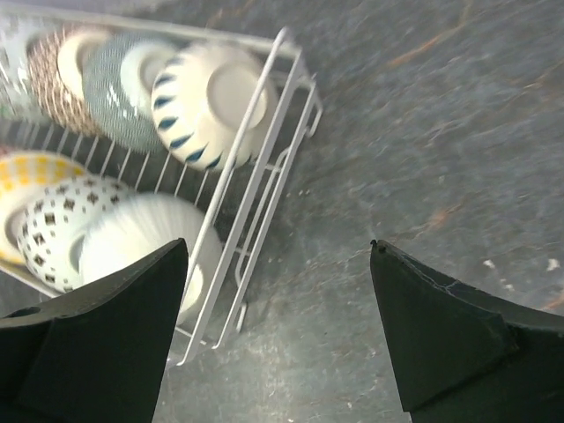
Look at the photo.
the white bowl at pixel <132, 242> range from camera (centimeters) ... 24.9
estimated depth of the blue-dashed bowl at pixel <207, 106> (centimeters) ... 25.9
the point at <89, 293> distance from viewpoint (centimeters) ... 8.9
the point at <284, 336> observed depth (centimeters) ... 34.1
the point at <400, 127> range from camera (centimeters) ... 34.2
